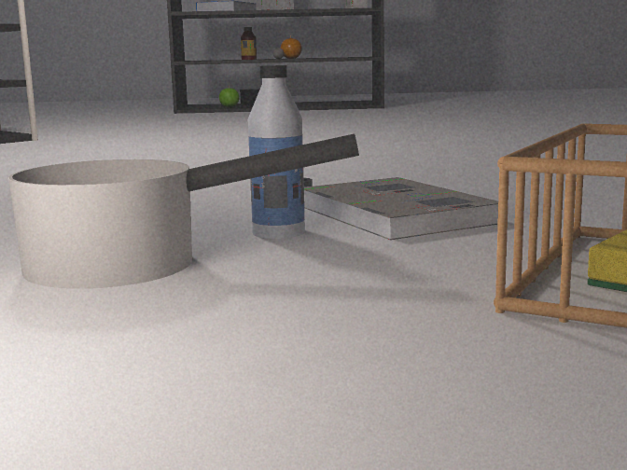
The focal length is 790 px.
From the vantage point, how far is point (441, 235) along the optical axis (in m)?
0.886

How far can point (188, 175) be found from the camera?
766mm

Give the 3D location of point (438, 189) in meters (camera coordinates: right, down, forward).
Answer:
(0.163, -0.059, 1.028)

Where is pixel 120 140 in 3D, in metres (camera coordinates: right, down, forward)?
(-0.478, -0.235, 1.964)

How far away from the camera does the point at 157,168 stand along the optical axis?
84.5 cm

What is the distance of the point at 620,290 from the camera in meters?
0.670

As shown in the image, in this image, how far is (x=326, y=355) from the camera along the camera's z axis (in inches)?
21.43

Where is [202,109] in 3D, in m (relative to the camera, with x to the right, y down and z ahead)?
(-0.396, -0.446, 2.814)

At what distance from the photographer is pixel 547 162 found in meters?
0.578

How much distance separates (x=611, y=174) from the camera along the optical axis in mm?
558

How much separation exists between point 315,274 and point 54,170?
304mm

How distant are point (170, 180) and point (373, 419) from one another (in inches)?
14.40

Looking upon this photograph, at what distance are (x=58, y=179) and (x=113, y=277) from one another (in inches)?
6.80

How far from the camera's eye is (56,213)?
0.701 metres

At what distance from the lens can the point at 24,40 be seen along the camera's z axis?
76.65 inches

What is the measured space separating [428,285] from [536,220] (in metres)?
0.109
